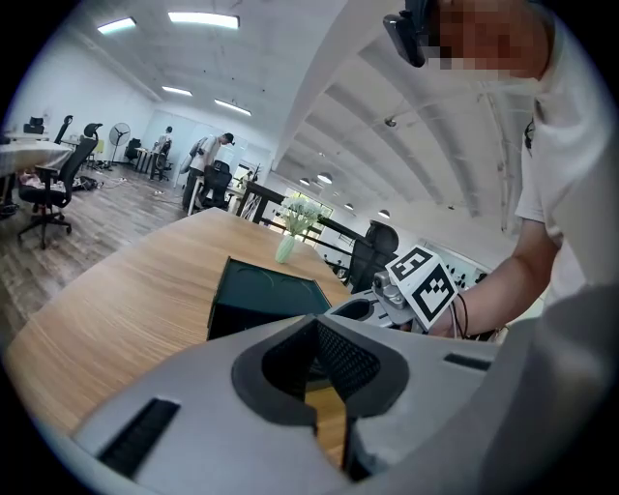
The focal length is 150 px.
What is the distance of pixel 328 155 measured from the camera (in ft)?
16.99

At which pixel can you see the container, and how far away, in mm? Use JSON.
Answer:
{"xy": [263, 295], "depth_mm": 269}

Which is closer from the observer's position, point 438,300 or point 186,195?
point 438,300

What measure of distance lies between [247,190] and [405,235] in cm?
653.9

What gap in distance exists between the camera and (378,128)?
2917 millimetres

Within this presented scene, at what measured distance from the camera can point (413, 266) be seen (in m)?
0.16

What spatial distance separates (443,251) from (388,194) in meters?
3.53

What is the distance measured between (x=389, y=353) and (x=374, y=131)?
4.41 metres

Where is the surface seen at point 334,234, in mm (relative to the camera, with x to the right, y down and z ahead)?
(1041, -477, 6537)

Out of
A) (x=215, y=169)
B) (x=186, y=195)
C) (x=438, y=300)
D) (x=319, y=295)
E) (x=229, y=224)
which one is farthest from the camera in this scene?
(x=186, y=195)

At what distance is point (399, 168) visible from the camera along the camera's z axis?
412.2 centimetres

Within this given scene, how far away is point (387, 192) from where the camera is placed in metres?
5.67

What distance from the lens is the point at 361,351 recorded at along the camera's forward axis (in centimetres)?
6.0

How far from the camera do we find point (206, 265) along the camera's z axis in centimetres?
35.2

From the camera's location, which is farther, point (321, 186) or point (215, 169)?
point (321, 186)

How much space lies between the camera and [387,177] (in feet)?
16.30

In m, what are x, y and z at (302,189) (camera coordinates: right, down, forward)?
(-0.381, -2.389, 5.976)

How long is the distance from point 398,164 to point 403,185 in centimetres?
126.0
